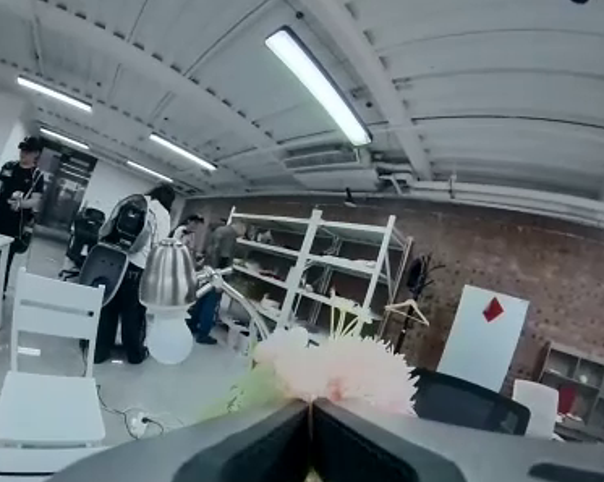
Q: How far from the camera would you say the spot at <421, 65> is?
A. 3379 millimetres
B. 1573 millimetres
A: B
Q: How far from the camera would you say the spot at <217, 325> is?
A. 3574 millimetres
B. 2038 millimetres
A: A
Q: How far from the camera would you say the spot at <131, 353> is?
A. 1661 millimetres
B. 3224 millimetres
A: A
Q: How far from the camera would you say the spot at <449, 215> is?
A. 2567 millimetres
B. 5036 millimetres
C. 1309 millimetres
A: A
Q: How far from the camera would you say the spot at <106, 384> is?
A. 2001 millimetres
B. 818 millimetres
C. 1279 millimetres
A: C
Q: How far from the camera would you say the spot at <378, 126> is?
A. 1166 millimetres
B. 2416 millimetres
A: B
